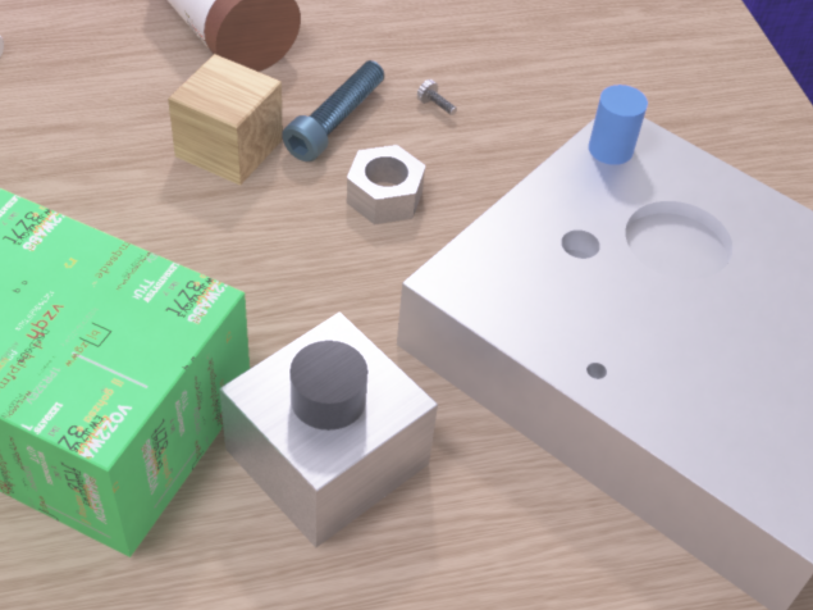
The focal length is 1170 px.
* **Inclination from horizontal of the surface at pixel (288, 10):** 90°
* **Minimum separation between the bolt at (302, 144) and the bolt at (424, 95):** 0.02 meters
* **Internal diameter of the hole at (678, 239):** 0.05 meters
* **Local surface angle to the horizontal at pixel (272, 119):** 90°
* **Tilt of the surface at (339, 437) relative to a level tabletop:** 0°
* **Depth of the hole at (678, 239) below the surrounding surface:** 0.01 meters
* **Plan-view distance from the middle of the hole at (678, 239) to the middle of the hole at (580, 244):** 0.05 meters
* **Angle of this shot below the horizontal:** 50°
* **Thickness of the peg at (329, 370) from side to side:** 0.03 meters
